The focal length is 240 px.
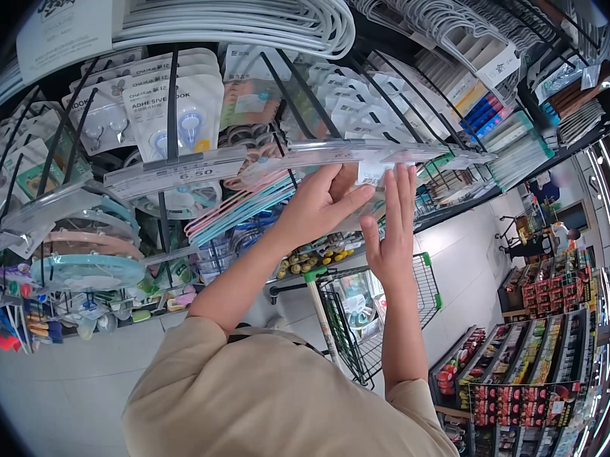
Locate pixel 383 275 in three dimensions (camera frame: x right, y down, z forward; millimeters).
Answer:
(109, 65, 307)

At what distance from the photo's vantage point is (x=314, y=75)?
329mm

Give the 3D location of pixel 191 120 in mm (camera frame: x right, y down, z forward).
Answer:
(-156, -148, 269)

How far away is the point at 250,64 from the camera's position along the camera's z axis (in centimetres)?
29.6

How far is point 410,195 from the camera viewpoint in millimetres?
293

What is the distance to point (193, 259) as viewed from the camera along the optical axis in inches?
34.17

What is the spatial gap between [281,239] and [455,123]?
1.596 ft

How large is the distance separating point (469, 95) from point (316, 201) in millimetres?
552

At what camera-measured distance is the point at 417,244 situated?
2.402 meters

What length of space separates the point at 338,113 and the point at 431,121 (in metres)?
0.302

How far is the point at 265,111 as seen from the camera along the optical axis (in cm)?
40.2

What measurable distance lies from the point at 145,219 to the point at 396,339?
2.882ft

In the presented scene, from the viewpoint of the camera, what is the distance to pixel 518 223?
305.0 centimetres

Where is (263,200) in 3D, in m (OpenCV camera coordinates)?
(-0.117, -0.078, 0.646)

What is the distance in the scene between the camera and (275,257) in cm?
31.6

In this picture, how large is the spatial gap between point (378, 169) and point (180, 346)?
1.147 ft

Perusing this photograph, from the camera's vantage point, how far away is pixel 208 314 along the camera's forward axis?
362 mm
